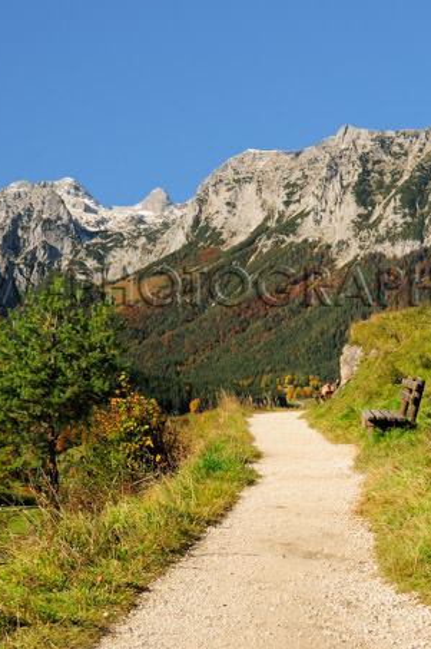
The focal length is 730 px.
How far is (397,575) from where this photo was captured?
23.6ft

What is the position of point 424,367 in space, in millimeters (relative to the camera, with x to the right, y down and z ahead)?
(5266, 1092, 18130)

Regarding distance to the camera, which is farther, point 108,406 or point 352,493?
point 108,406

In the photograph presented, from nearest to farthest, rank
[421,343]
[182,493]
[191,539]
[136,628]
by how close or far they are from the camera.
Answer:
1. [136,628]
2. [191,539]
3. [182,493]
4. [421,343]

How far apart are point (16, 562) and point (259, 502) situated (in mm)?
5119

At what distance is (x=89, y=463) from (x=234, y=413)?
8.91m

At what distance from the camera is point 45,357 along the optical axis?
2556 centimetres

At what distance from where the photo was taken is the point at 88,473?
1764 centimetres

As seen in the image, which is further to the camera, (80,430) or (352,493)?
(80,430)

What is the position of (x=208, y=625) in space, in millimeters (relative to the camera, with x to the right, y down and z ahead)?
(-48, 2513, 6276)

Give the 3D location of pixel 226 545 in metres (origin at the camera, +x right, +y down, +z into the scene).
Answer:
(0.15, 2.68, 9.07)

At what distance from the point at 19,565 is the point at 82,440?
15948mm

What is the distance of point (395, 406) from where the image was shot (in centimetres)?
1707

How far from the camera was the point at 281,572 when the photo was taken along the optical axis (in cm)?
781

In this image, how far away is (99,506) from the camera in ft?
37.1

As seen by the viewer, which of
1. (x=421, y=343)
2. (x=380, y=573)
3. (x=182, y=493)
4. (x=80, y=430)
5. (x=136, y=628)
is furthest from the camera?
(x=80, y=430)

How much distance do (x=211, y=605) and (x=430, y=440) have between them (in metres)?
5.38

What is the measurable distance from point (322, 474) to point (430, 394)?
3.43 m

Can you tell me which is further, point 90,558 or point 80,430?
point 80,430

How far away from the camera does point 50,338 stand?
2609 centimetres

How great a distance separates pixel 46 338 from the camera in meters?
26.0

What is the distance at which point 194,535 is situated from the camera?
951 centimetres

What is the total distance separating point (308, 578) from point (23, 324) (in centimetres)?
2014
